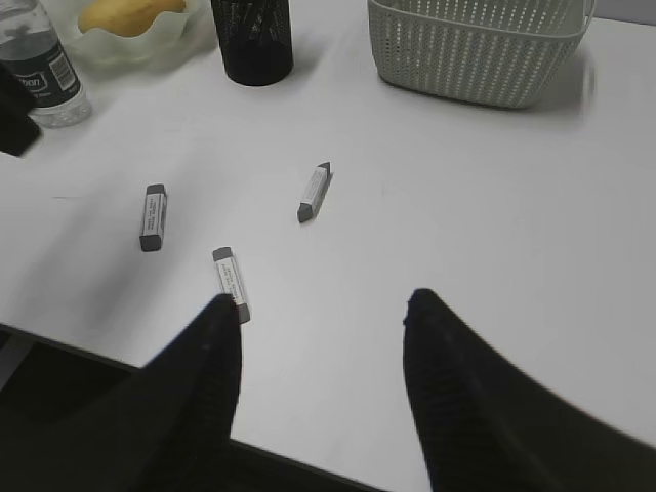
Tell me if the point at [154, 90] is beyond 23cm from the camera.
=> Yep
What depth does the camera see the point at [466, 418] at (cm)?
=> 7.9cm
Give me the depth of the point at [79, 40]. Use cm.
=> 50.1cm
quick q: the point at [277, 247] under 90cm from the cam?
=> Yep
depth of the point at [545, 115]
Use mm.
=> 490mm
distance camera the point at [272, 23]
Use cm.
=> 48.2cm
